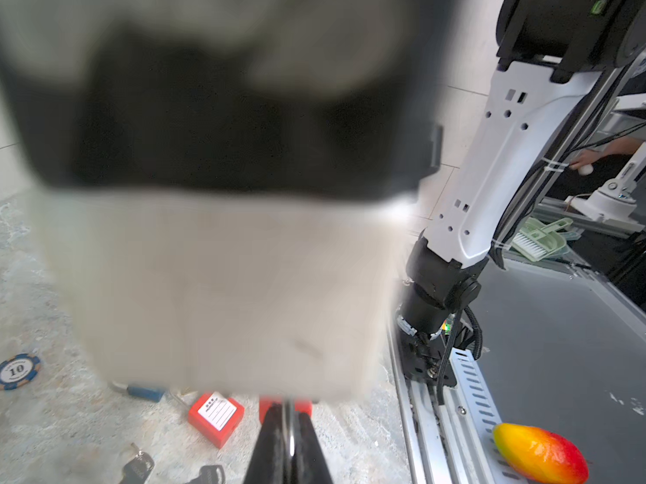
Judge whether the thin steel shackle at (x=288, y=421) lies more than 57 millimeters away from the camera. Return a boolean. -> True
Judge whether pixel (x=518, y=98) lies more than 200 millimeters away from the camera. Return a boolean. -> True
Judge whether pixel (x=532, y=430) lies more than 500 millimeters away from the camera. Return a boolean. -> False
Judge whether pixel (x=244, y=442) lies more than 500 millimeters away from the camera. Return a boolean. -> False
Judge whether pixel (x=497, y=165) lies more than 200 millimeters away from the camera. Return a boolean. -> True
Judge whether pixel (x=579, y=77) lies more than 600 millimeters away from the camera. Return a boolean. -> False
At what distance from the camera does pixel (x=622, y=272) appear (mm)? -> 1254
